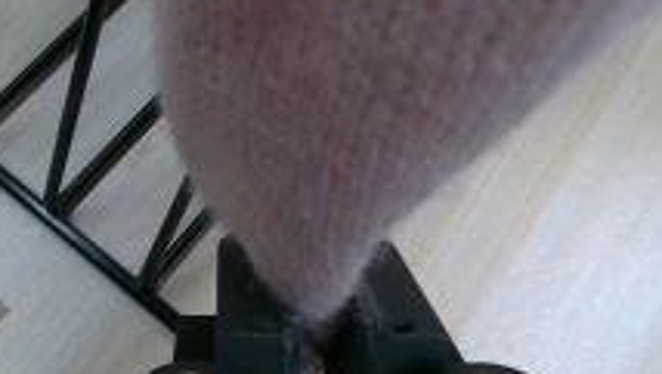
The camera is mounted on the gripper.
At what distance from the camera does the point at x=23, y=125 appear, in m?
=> Its depth is about 0.177 metres.
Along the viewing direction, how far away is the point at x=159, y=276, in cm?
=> Maybe 17.0 centimetres.
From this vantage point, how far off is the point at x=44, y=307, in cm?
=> Around 16.2 centimetres.
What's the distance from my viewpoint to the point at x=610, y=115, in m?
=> About 0.214 metres from the camera.
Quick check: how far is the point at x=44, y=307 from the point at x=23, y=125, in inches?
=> Somewhere around 2.0 inches.
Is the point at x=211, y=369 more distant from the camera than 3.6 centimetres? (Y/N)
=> Y
